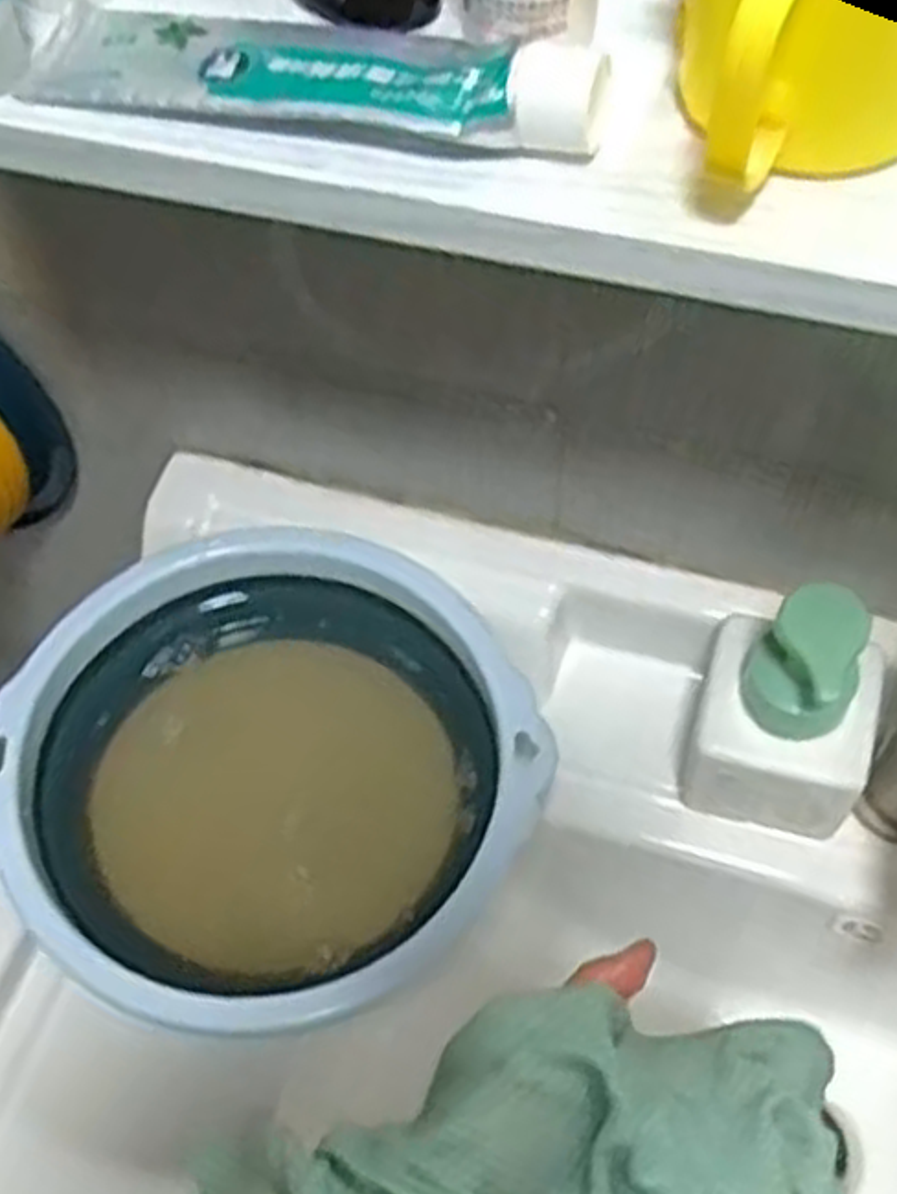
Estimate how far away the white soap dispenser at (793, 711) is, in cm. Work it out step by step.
Edges: (817, 584), (760, 827)
Real span ~ 11.0 cm
Span in the image = sqrt((817 - 760)**2 + (827 - 584)**2) = 250 px
Focal length ~ 1280 px
Depth = focal length * real span / span in the image = 1280 * 11.0 / 250 = 56.3 cm
